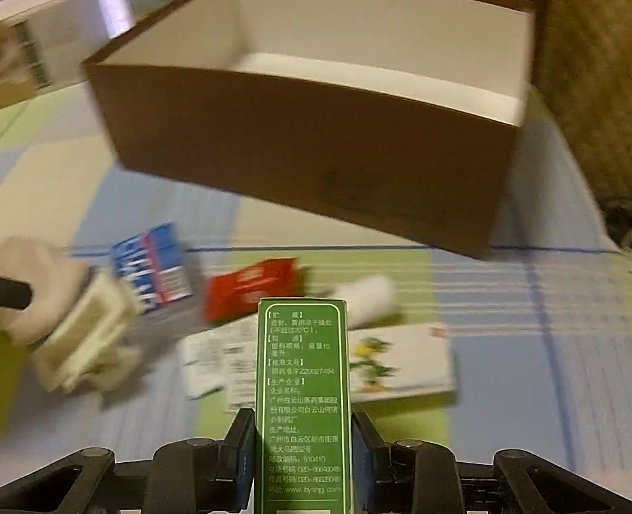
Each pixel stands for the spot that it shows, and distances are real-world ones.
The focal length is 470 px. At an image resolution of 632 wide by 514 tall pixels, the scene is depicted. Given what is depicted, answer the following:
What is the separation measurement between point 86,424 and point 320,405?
0.214 metres

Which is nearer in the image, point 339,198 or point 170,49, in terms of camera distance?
point 339,198

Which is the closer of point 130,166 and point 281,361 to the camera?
point 281,361

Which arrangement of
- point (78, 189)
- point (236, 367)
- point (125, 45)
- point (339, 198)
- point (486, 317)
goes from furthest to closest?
point (78, 189) → point (125, 45) → point (339, 198) → point (486, 317) → point (236, 367)

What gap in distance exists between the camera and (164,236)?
332 mm

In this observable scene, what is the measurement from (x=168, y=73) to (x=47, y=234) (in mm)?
191

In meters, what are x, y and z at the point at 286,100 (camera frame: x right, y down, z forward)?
(-0.018, -0.101, 0.299)

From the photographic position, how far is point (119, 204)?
1.323 ft

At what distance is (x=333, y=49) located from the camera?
52.0 centimetres

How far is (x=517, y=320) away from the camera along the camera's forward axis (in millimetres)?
301

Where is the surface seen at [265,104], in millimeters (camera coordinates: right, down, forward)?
(-33, -102, 308)

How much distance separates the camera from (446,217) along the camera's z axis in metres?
0.321

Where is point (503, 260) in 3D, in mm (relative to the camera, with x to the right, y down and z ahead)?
(138, 0, 335)

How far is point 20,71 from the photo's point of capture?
532mm

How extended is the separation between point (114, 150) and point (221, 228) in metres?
0.146

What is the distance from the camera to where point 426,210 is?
0.322m

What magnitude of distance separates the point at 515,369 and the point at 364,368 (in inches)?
4.08

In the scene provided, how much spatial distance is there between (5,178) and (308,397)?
492 mm

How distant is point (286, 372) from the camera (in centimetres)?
13.5

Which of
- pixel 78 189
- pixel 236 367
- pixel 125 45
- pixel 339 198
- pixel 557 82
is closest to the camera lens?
pixel 236 367

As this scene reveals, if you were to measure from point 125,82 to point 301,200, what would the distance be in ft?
0.559

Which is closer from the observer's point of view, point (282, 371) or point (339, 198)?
point (282, 371)

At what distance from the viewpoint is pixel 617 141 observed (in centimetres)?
67.3
